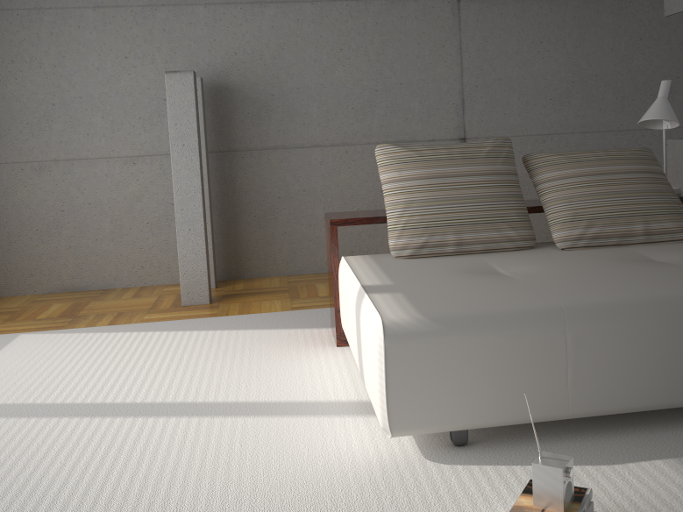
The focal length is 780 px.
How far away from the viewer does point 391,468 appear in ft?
9.13

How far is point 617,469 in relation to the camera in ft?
8.67

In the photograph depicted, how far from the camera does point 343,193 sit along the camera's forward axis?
6658 mm

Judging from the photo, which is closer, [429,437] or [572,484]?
[572,484]

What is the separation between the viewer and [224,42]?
6.38 metres

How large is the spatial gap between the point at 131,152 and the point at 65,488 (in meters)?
4.07

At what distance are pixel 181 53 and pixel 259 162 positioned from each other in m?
1.11

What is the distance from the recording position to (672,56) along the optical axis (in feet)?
22.1

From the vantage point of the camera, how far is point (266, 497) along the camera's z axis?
8.64 ft

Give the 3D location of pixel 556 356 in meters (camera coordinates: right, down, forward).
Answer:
(0.78, 0.36, 2.81)

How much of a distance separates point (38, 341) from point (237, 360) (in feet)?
4.91

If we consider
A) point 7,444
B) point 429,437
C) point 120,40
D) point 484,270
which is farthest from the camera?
point 120,40

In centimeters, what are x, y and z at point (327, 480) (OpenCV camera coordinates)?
(-5, 77, 273)

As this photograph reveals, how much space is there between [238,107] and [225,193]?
729 millimetres

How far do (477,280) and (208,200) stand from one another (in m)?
3.34

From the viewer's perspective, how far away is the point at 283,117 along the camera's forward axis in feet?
21.4

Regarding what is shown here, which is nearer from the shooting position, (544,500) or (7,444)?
(544,500)

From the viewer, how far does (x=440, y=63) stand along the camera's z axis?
657cm

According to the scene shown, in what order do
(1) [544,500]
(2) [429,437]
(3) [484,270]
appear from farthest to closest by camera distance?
(3) [484,270], (2) [429,437], (1) [544,500]

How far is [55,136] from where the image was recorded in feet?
20.9

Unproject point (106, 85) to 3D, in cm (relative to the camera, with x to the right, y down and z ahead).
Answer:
(-192, -140, 635)

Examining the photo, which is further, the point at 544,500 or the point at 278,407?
the point at 278,407

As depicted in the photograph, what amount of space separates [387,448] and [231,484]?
587 mm
